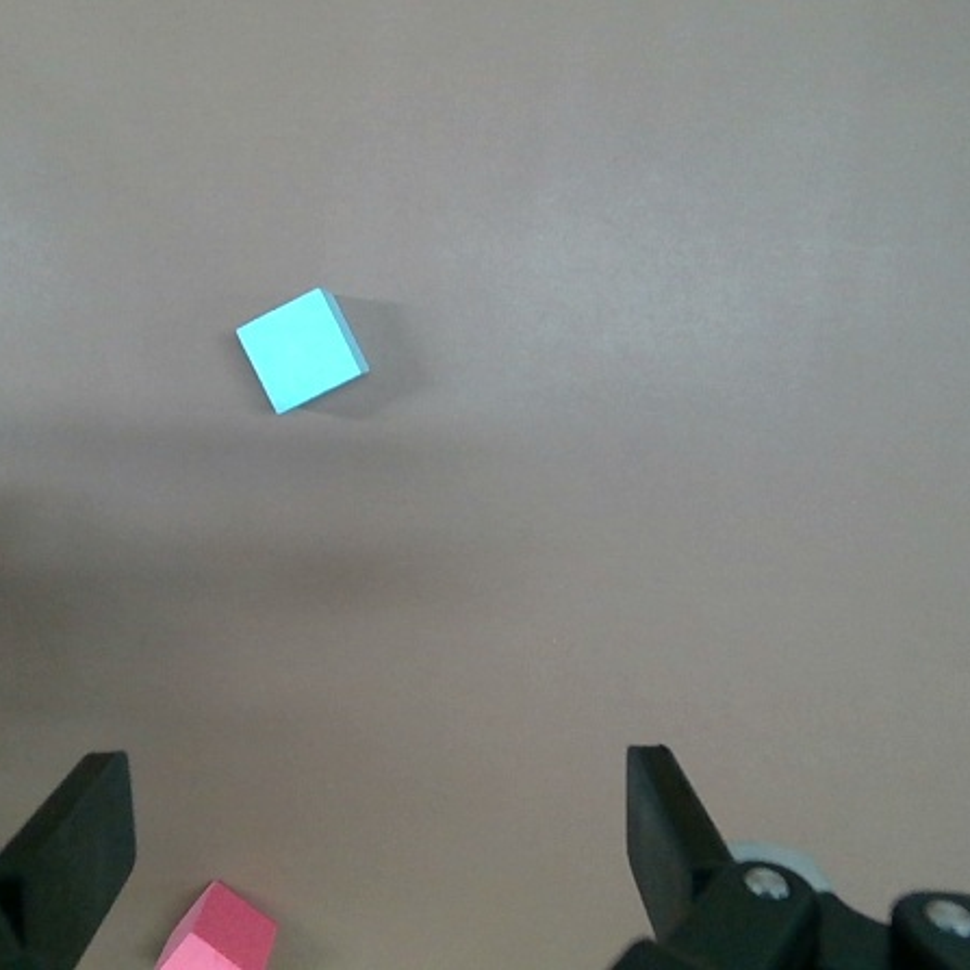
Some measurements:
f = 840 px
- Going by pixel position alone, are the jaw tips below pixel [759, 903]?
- No.
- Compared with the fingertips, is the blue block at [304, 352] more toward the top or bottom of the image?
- The blue block at [304, 352] is nearer the top of the image than the fingertips.
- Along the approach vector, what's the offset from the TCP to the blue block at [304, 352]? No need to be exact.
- Roughly 37 centimetres ahead of the tips.
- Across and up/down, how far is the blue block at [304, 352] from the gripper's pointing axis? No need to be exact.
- Move the gripper 7 centimetres left and 8 centimetres up.
